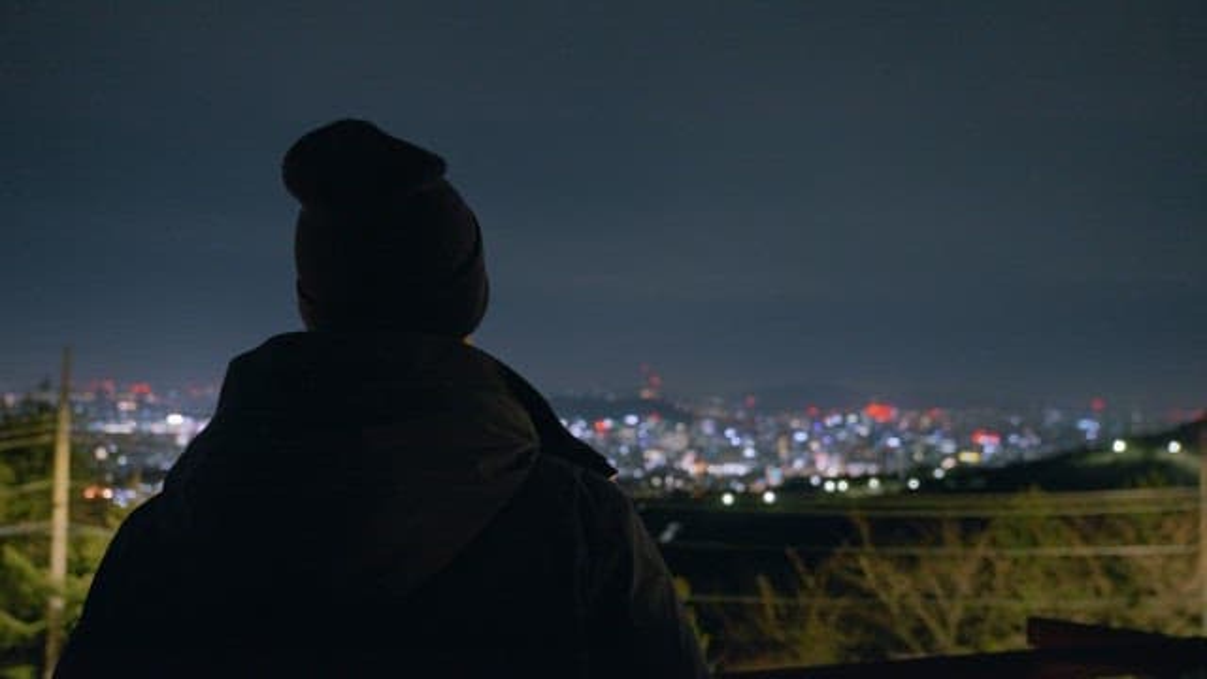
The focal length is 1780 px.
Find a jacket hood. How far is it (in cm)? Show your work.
Pixel: (359, 461)
Opposite edges: (166, 506), (551, 415)
Span in pixels = √((551 − 166)² + (506 − 415)²) = 396 px
True span ≈ 43.5 cm
Depth = focal length × true span ÷ span in pixels = 1780 × 43.5 ÷ 396 = 195.5 cm
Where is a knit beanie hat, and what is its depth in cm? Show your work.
Pixel: (381, 236)
Opposite edges: (308, 134), (457, 336)
Span in pixels = √((457 − 308)² + (336 − 134)²) = 251 px
True span ≈ 29.5 cm
Depth = focal length × true span ÷ span in pixels = 1780 × 29.5 ÷ 251 = 209.2 cm
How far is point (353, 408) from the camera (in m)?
1.960
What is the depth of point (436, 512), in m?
1.937
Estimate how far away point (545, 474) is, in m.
2.046
